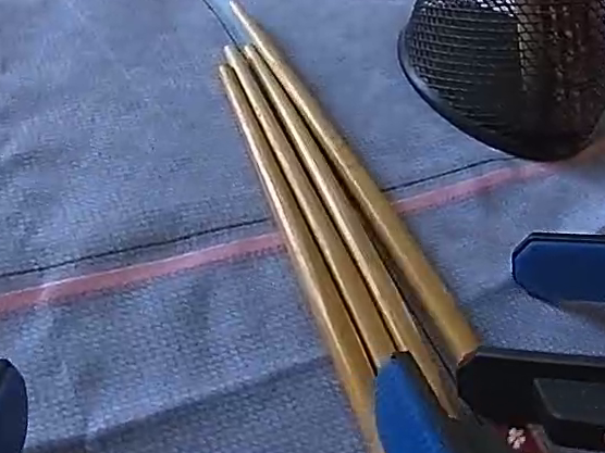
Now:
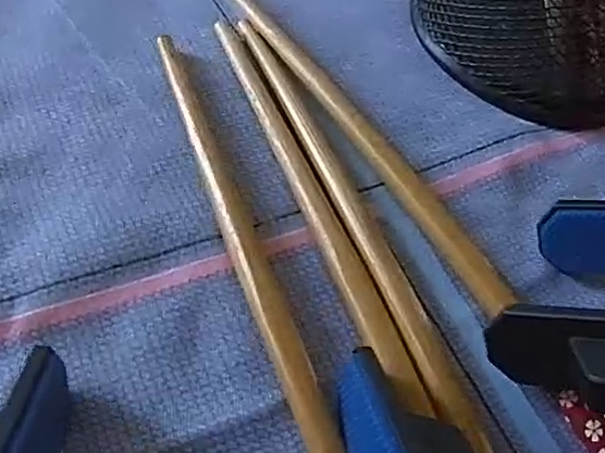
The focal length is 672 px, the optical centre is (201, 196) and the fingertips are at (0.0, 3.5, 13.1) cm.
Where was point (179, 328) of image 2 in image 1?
[192, 303]
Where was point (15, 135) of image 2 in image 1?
[44, 128]
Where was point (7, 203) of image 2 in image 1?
[37, 187]
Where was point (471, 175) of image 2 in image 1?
[446, 193]
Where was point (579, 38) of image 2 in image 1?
[548, 78]
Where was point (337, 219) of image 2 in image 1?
[330, 224]
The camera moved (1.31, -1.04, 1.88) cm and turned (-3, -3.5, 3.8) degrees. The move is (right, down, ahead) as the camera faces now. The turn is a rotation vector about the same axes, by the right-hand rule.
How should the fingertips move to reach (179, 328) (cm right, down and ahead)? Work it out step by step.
Match in image 1: (192, 303)
Lens distortion: small
Corrected for the turn = (192, 303) rotated by (3, 3.5, -3.8) degrees = (239, 266)
Shift in y = 266 - 328 = -62 px
Pixels from centre = 266 - 196 = 70 px
Depth = (focal length × move down - pixels from centre × move ahead) / shift = (672 × (-1.04) - 70 × 1.88) / (-62) = (-698.88 - 131.6) / (-62) = -830.48 / (-62) = 13.4 cm
Right of the camera = (x - centre x) × depth / focal length = (179 - 201) × 13.4 / 672 = -0.4 cm
Down from the camera = (y - centre y) × depth / focal length = (328 - 196) × 13.4 / 672 = 2.6 cm
Offset = (right, down, depth) - fingertips = (-0.4, 2.6, 13.4) - (0.0, 3.5, 13.1) = (-0.4, -0.9, 0.3) cm
Between the fingers? maybe
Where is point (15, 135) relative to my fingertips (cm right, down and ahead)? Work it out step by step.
Match in image 1: (44, 128)
Lens distortion: small
Corrected for the turn = (44, 128) rotated by (3, 3.5, -3.8) degrees = (81, 102)
Shift in x = 81 - 15 = 66 px
Pixels from centre = 81 - 201 = -120 px
Depth = (focal length × move right - pixels from centre × move ahead) / shift = (672 × 1.31 - (-120) × 1.88) / 66 = (880.32 - (-225.6)) / 66 = 1105.92 / 66 = 16.8 cm
Right of the camera ≈ -4.8 cm
Down from the camera ≈ -1.6 cm
Offset = (right, down, depth) - fingertips = (-4.8, -1.6, 16.8) - (0.0, 3.5, 13.1) = (-4.8, -5.1, 3.7) cm
Between the fingers? no
